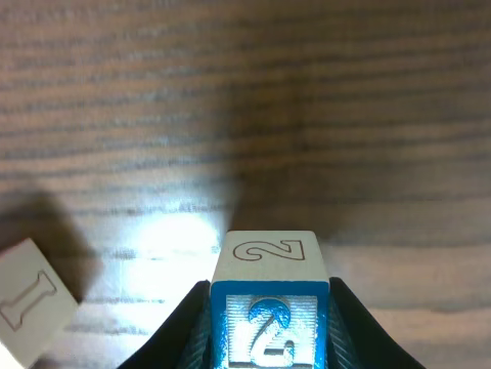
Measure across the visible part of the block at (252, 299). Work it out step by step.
Real size ≈ 2.8 cm
Opposite edges: (211, 299), (327, 299)
Size in pixels = 327 - 211 = 116 px
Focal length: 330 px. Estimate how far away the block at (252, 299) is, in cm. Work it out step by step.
Depth = focal length * real size / size in pixels = 330 * 2.8 / 116 = 8.0 cm
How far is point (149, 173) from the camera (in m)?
0.10
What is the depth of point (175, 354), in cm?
6.0
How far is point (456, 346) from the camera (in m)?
0.12
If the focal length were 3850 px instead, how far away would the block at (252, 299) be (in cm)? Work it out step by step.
Depth = focal length * real size / size in pixels = 3850 * 2.8 / 116 = 92.9 cm
